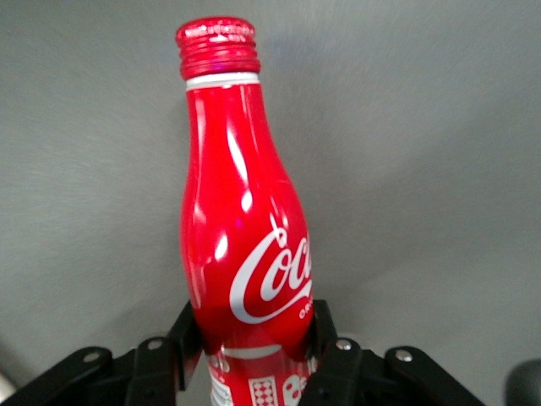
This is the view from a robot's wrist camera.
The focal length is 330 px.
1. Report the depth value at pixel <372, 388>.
9.5 cm.
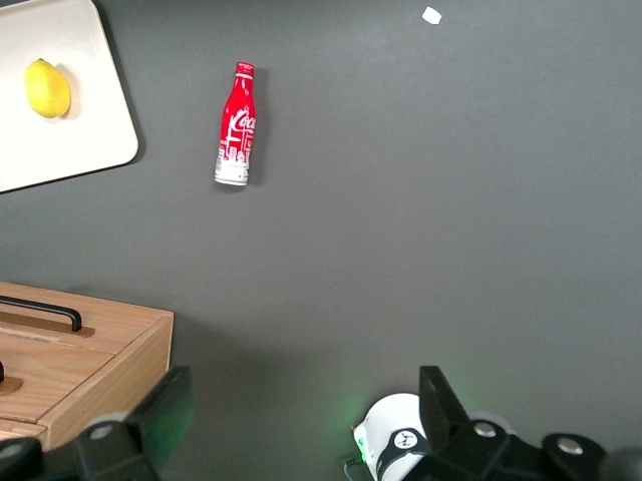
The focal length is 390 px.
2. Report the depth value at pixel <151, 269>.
67.9 cm.
